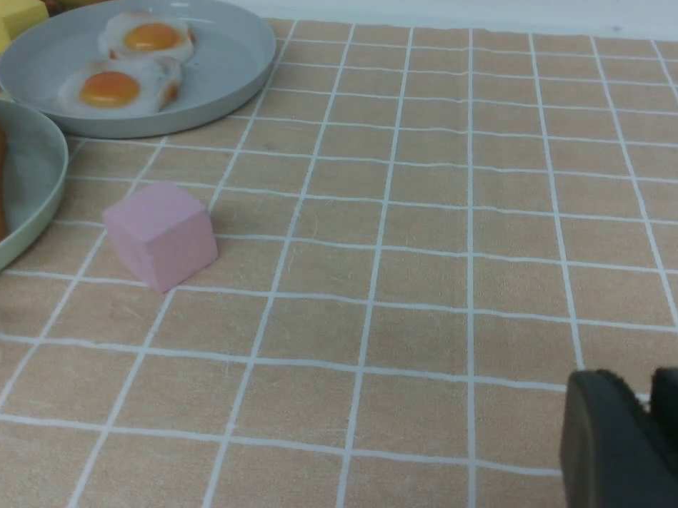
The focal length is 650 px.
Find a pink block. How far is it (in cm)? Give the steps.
Location: (157, 221)
Opposite edges: (138, 191), (188, 278)
Size in pixels = sqrt((188 - 138)^2 + (278 - 191)^2) = 100 px
Physical size: about 4.8 cm
Depth = focal length * physical size / size in pixels = 650 * 4.8 / 100 = 31.2 cm
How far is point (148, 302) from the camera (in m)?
0.314
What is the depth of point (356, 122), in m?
0.435
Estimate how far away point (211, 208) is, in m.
0.367
